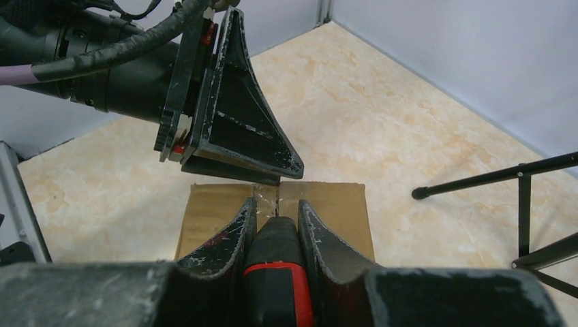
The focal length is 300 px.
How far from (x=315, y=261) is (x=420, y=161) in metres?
0.47

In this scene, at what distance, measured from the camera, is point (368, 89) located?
59.0 cm

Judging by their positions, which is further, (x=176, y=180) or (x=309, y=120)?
(x=309, y=120)

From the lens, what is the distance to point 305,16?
740 mm

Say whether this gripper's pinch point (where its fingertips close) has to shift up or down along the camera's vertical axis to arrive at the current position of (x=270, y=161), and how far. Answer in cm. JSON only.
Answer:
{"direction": "up", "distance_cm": 2.3}

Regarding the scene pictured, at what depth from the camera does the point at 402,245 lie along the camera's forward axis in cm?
41.0

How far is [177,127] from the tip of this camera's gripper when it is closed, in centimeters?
7.3

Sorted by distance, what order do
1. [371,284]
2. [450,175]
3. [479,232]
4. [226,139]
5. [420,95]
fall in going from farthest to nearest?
[420,95] > [450,175] > [479,232] > [226,139] > [371,284]

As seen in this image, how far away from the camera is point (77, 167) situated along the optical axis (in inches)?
18.43

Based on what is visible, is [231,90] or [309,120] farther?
[309,120]

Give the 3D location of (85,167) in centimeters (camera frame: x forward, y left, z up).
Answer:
(46.9, 32.7, -0.3)

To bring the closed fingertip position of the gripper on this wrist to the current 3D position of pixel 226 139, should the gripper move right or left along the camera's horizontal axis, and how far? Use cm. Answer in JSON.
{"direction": "left", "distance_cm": 3.6}

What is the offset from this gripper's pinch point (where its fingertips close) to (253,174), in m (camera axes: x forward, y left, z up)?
(0.078, 0.024, 0.014)

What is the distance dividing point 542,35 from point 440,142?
214 millimetres

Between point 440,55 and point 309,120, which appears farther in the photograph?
point 440,55

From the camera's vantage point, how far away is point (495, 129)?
0.54 meters

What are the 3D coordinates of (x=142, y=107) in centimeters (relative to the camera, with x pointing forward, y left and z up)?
(18.2, 9.1, 3.6)

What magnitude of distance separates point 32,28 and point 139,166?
1.137 ft

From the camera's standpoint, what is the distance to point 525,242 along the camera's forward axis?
0.37 metres

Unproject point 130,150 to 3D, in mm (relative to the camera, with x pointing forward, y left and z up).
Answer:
(489, 265, 26)

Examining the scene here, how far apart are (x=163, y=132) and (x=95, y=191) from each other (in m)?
0.35

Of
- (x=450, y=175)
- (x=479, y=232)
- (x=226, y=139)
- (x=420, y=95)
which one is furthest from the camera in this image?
(x=420, y=95)

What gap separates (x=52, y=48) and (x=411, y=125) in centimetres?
52.0

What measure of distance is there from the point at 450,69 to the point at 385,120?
19.0cm

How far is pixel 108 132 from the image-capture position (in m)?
0.51

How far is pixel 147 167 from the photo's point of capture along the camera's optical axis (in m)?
0.47

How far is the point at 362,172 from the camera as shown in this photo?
478 mm
